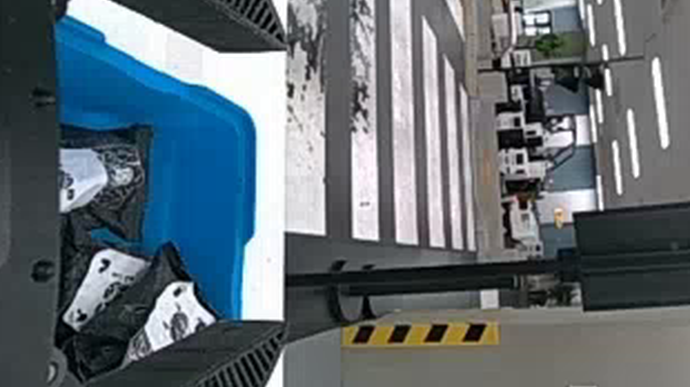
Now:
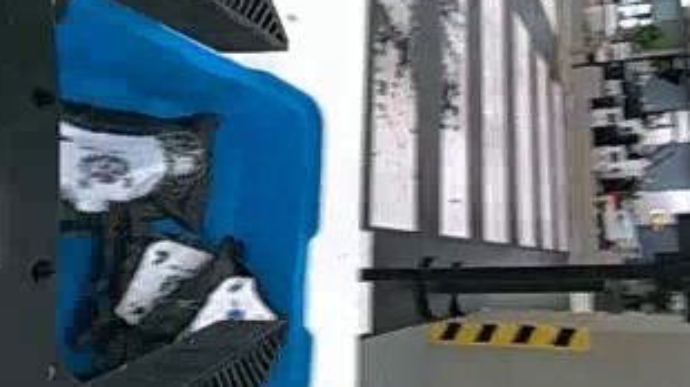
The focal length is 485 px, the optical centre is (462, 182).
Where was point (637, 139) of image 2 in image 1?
[540, 141]
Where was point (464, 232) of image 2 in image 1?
[375, 234]
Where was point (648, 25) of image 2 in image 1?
[548, 34]
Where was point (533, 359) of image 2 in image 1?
[445, 356]
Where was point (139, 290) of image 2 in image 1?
[85, 297]
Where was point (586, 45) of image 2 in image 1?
[491, 51]
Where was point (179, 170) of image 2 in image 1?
[119, 180]
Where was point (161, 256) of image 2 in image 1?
[104, 264]
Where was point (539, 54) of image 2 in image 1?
[447, 57]
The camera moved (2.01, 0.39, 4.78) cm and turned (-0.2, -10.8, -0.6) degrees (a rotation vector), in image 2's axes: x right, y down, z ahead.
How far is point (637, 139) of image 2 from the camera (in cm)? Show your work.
Same point in image 1: (540, 141)
Lens distortion: small
With the camera's turn undone = (540, 141) rotated by (0.2, 10.8, 0.6) degrees = (638, 139)
Shift in x = 638 − 637 = 1 px, too small to triangulate
Depth ≈ 723.3 cm
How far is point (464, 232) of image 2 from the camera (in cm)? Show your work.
Same point in image 1: (375, 234)
Lens distortion: small
With the camera's turn undone = (375, 234) rotated by (0.2, 10.8, 0.6) degrees = (467, 231)
Shift in x = 467 − 464 = 3 px, too small to triangulate
Depth ≈ 296.5 cm
